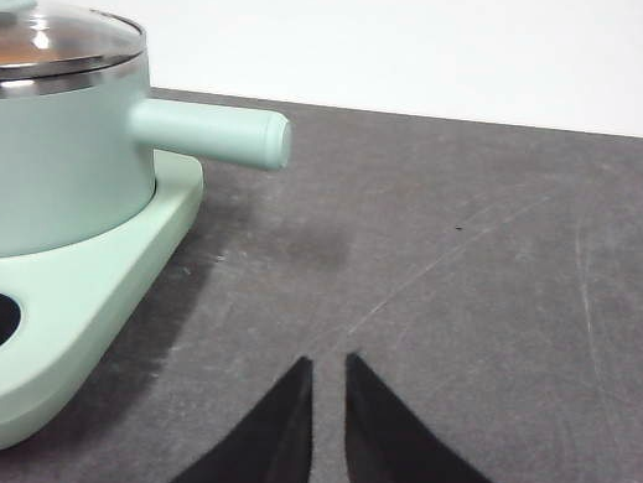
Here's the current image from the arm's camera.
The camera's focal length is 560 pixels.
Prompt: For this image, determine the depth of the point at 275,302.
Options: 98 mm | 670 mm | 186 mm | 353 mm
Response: 353 mm

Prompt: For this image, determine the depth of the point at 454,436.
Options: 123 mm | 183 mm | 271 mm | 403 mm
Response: 271 mm

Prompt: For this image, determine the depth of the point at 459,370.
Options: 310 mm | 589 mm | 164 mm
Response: 310 mm

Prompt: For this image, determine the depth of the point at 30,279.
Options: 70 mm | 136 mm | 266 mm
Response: 266 mm

